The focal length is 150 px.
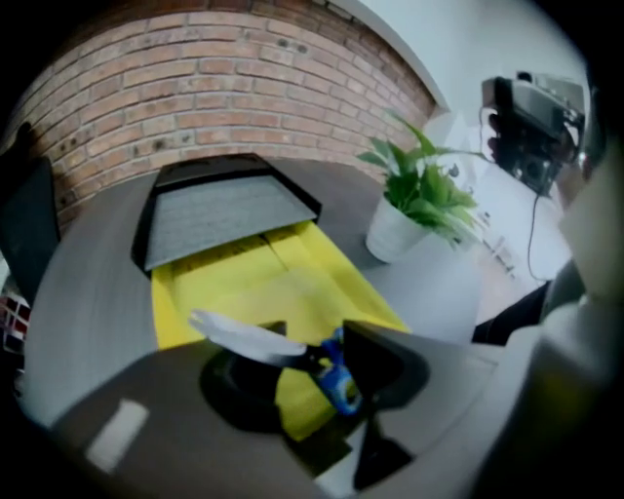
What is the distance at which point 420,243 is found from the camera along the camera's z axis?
332 millimetres

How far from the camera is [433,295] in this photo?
0.714 feet

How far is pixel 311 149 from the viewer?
581mm

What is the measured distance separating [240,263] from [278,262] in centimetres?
4.8

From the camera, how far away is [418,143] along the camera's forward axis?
856 millimetres

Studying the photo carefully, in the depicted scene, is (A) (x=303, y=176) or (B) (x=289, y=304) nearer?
(B) (x=289, y=304)

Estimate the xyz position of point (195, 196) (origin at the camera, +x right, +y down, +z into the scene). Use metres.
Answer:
(-0.162, -0.073, 0.164)

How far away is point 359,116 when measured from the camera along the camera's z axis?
0.543 meters

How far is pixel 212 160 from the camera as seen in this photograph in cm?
21.9

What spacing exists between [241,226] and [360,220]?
262 millimetres

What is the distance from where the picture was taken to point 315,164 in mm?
577

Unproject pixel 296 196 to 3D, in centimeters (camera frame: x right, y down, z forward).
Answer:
(-2.5, -7.9, 21.0)

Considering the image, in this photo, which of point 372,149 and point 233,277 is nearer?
point 233,277

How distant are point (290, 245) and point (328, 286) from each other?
8.2 centimetres

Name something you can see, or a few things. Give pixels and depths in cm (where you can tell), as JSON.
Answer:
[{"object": "scissors", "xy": [331, 373]}, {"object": "yellow container", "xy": [245, 278], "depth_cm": 16.1}]

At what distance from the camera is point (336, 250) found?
172 mm

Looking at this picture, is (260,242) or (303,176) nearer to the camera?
(260,242)

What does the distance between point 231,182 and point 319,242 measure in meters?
0.168
